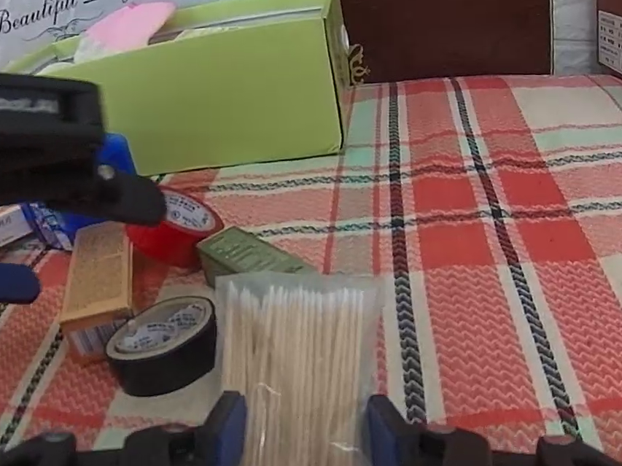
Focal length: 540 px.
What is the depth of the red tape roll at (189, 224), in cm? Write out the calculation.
Actual size ≈ 3.5 cm
Edge pixels: (154, 259), (192, 197)
Size in pixels = √((192 - 154)² + (259 - 197)²) = 73 px
Distance = focal length × actual size / size in pixels = 540 × 3.5 / 73 = 25.9 cm
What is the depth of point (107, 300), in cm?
20.4
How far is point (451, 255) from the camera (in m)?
0.237
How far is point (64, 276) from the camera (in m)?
0.272
